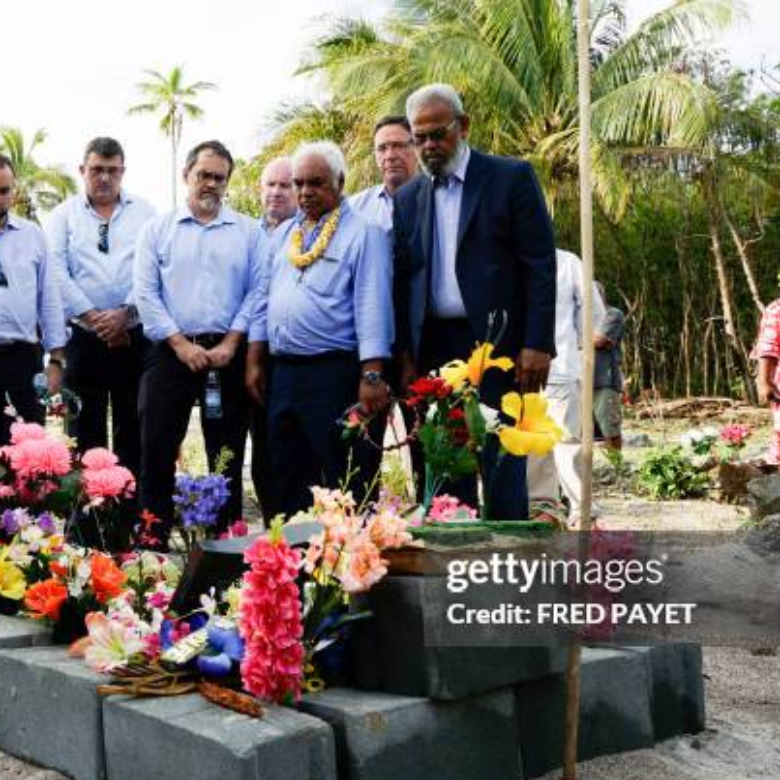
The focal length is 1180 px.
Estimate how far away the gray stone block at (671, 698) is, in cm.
314.3
